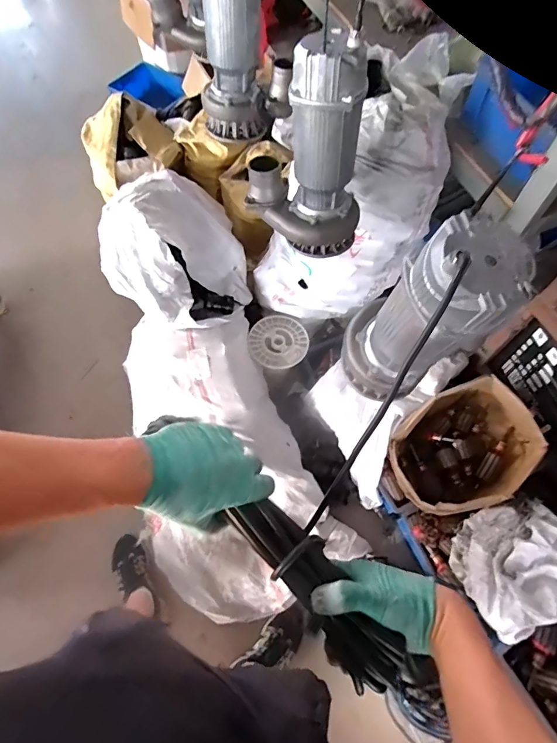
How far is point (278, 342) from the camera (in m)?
1.40
